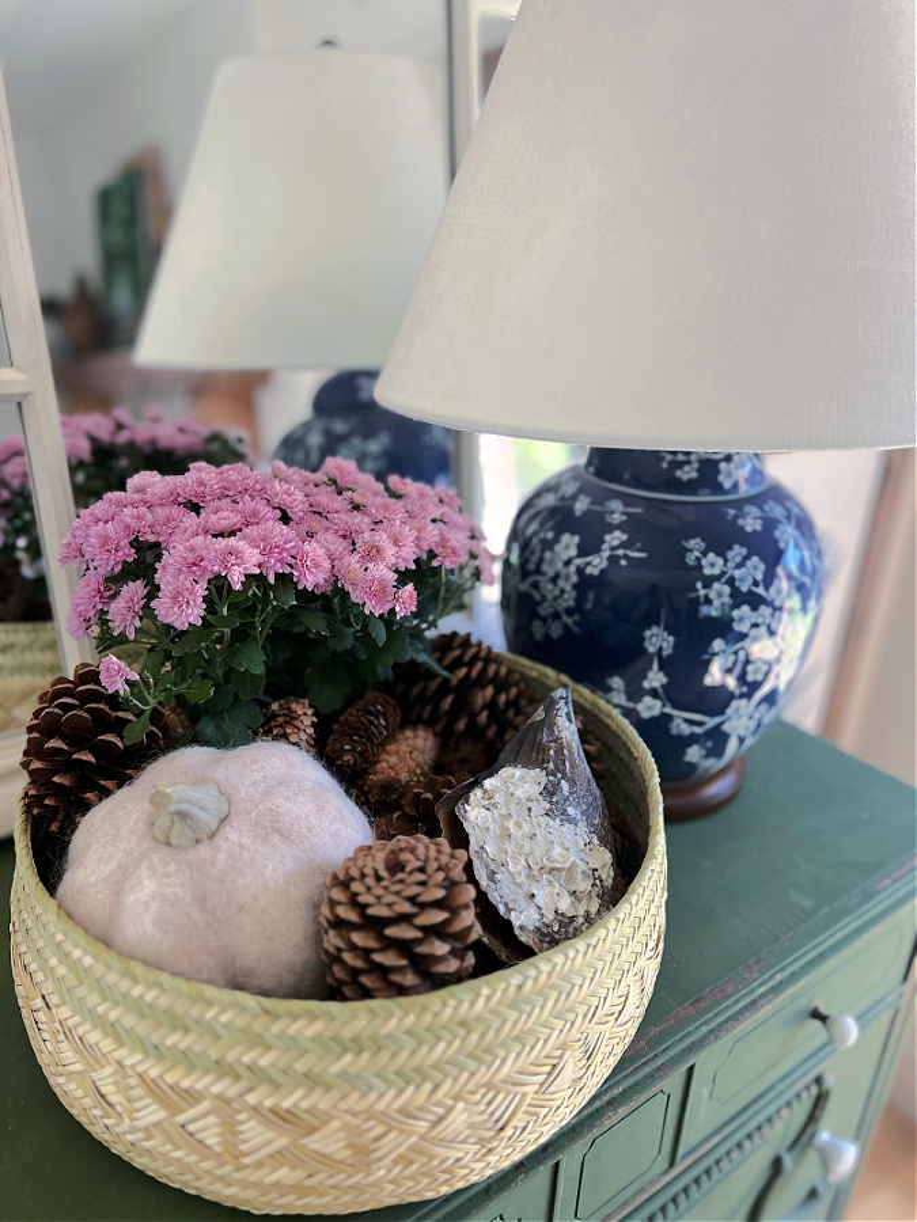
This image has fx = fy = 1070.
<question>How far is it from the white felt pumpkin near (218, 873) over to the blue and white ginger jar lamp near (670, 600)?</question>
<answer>38.8 cm</answer>
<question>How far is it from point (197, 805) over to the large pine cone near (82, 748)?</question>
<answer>13.8 cm</answer>
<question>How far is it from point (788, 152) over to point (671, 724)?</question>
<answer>41.8 cm</answer>
